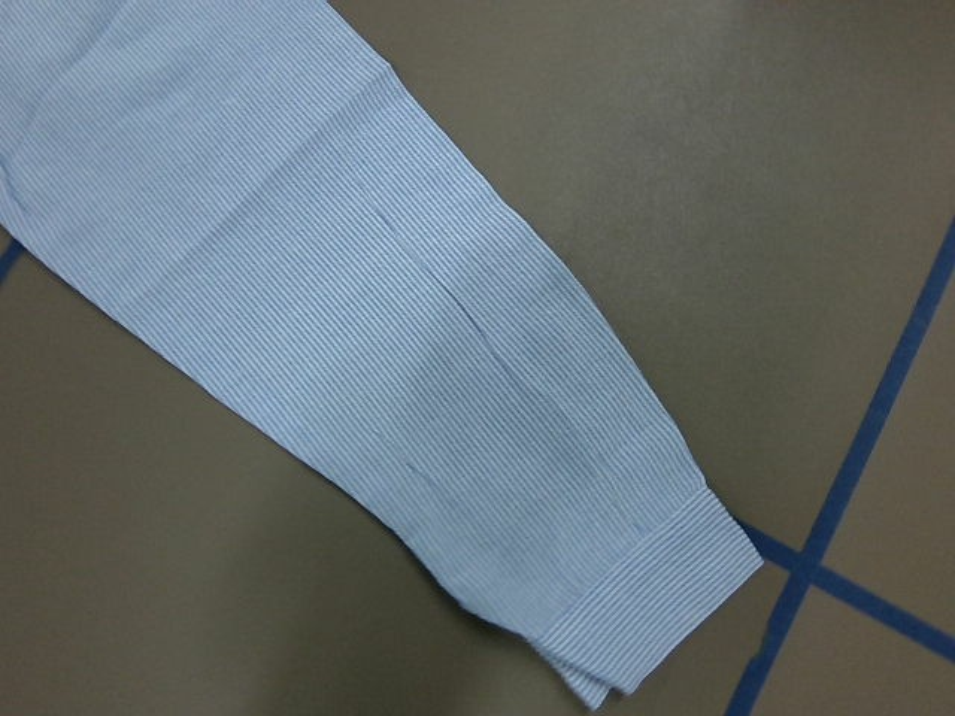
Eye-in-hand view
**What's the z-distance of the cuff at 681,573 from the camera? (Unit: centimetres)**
31.0 cm

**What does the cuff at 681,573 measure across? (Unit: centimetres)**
4.3 cm

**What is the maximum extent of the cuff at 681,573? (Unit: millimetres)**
95 mm

